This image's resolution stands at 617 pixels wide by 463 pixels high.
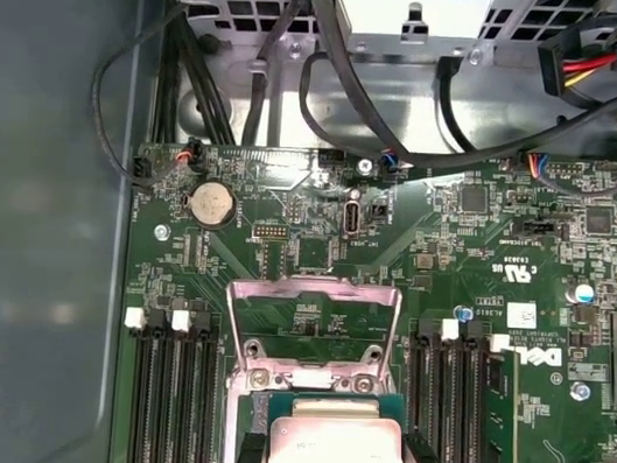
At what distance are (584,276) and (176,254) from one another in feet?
0.624

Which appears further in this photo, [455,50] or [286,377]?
[286,377]

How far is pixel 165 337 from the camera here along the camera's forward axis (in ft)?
0.664

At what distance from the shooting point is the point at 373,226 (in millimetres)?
217

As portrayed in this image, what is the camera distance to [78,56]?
175mm

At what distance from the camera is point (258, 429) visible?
0.661ft

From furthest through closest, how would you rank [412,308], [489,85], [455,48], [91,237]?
[489,85] → [412,308] → [91,237] → [455,48]

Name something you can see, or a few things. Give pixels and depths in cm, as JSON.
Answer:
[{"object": "cpu cover", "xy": [313, 286], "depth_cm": 21.4}]

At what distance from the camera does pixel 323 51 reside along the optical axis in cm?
23.9

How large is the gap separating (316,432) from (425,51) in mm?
126

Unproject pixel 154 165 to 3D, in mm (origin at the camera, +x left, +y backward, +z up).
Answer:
(75, -225, 32)

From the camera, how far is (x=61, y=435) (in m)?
0.169

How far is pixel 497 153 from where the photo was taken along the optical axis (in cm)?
21.1

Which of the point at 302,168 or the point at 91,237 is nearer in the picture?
the point at 91,237

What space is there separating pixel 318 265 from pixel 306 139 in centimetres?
6.8

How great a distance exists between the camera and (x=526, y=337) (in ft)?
0.680

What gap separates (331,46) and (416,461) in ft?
0.430

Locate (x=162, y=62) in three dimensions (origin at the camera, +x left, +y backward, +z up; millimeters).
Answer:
(78, -249, 90)
